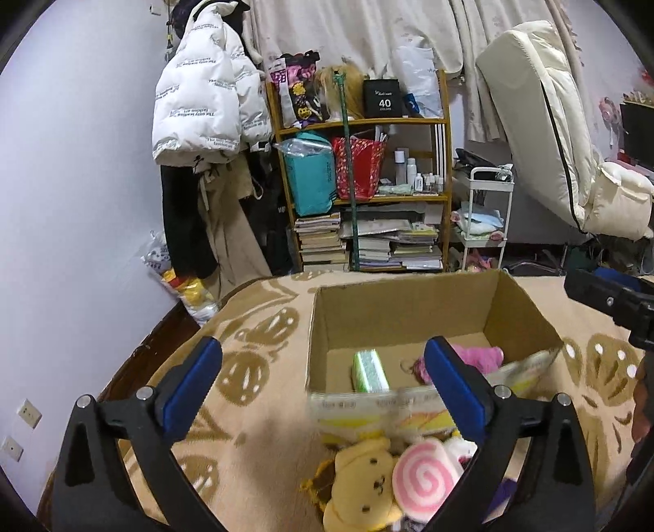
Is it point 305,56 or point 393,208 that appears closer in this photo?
point 305,56

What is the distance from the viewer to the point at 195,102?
0.54 meters

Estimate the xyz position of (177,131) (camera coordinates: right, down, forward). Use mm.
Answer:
(-393, -364, 522)

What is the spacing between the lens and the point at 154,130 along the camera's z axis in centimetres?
51.3

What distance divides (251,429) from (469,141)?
1361 millimetres

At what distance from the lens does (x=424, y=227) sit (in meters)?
1.05

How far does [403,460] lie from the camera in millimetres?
155

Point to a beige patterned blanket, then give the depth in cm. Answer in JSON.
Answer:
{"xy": [254, 413], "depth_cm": 26.8}

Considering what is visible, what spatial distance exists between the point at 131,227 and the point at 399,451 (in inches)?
44.68

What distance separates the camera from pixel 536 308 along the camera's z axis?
0.20 metres

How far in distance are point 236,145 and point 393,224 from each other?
2.312 feet

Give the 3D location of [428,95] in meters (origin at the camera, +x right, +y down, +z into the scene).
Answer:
(0.405, -0.661, 0.746)

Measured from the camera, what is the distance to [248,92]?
0.69 metres

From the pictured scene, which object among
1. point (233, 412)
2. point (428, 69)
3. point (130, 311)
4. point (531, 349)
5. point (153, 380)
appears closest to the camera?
point (531, 349)

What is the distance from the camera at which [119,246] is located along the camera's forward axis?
2.524ft

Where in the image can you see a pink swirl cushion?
(425,479)

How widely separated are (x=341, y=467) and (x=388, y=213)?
102.0 cm

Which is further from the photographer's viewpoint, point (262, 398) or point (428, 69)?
point (428, 69)

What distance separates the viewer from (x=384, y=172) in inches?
41.38
